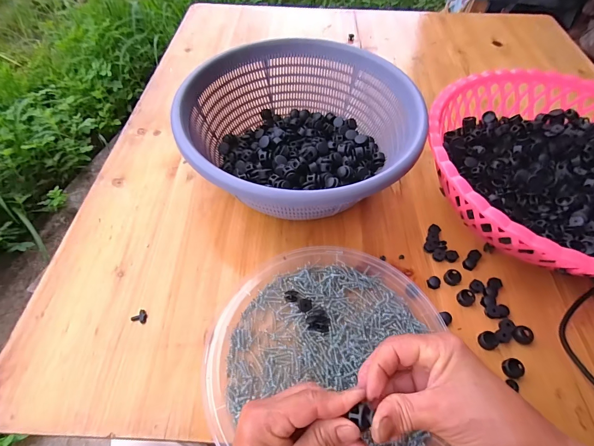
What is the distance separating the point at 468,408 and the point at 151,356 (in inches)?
10.89

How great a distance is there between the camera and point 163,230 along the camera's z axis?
0.39 m

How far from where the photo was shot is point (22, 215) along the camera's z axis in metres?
1.28

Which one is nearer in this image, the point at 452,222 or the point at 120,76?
the point at 452,222

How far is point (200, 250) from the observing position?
0.38 meters

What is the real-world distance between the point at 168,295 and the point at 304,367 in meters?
0.17

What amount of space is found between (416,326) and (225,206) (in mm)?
271

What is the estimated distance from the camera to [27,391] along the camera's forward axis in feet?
0.96

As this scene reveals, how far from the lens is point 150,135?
0.50 meters

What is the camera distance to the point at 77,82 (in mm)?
1788

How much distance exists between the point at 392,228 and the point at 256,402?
265mm

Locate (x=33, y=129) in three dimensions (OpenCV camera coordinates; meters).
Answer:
(-1.306, -0.463, 1.556)

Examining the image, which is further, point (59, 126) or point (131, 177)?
point (59, 126)

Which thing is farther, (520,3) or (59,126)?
(59,126)

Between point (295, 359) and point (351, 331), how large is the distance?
0.06 meters

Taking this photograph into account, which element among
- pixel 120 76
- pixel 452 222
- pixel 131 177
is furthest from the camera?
pixel 120 76

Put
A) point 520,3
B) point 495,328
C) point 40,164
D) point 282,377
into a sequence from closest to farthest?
1. point 282,377
2. point 495,328
3. point 520,3
4. point 40,164

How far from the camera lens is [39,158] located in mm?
1564

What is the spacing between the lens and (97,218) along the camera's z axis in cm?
40.3

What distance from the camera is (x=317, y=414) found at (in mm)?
211

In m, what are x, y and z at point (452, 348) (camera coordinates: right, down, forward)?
(0.111, 0.090, 0.224)

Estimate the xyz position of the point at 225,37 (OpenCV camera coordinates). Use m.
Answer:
(-0.153, -0.396, 0.673)

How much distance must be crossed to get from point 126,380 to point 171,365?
0.134 ft
